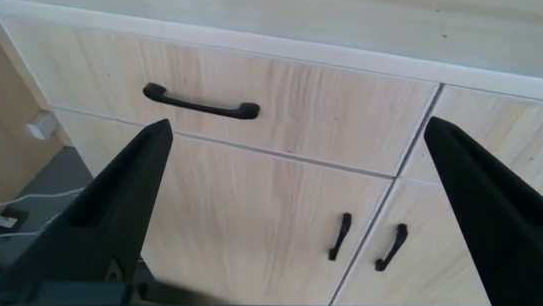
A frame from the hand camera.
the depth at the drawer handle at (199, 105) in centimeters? 35.2
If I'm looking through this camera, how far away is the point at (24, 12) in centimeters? 32.6
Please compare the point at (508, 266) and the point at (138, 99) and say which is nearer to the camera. point at (508, 266)
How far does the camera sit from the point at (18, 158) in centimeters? 128.9
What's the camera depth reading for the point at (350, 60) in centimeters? 28.8
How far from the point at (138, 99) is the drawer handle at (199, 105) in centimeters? 8.6
